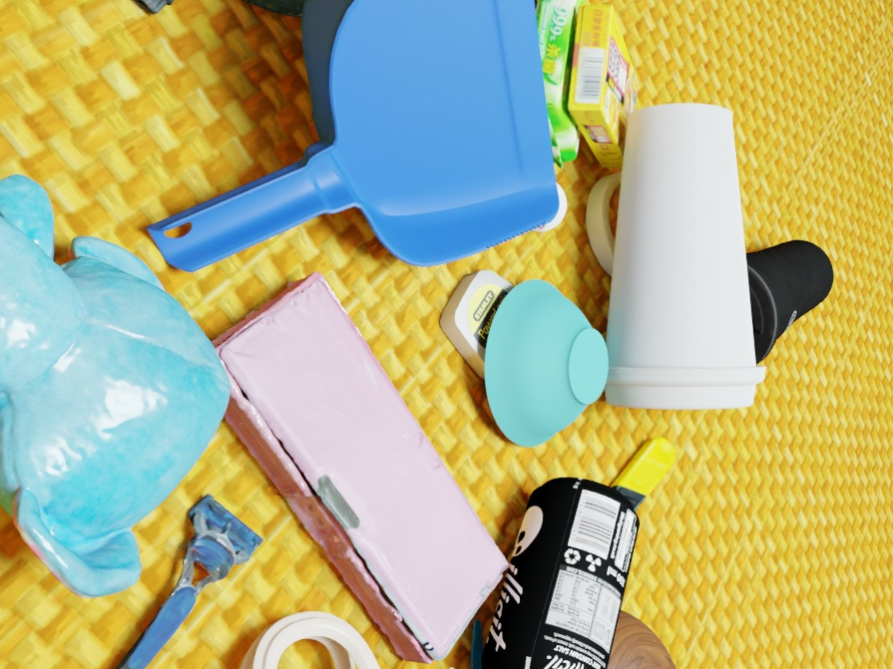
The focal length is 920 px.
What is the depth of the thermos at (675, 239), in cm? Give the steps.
Edges: (661, 104), (694, 410)
Physical size across the view ≈ 23.8 cm
Size in the image = sqrt((694 - 661)^2 + (410 - 104)^2) = 308 px
Depth = focal length * physical size / size in the image = 920 * 23.8 / 308 = 71.1 cm
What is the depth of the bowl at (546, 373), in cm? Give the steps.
Edges: (539, 279), (539, 445)
Physical size across the view ≈ 11.8 cm
Size in the image = 445 - 279 = 166 px
Depth = focal length * physical size / size in the image = 920 * 11.8 / 166 = 65.4 cm
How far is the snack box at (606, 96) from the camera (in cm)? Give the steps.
Edges: (615, 11), (599, 164)
Physical size across the view ≈ 11.8 cm
Size in the image = sqrt((615 - 599)^2 + (164 - 11)^2) = 154 px
Depth = focal length * physical size / size in the image = 920 * 11.8 / 154 = 70.5 cm
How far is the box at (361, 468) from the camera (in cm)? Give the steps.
Edges: (252, 312), (462, 633)
Physical size across the view ≈ 22.7 cm
Size in the image = sqrt((462 - 252)^2 + (633 - 312)^2) = 384 px
Depth = focal length * physical size / size in the image = 920 * 22.7 / 384 = 54.4 cm
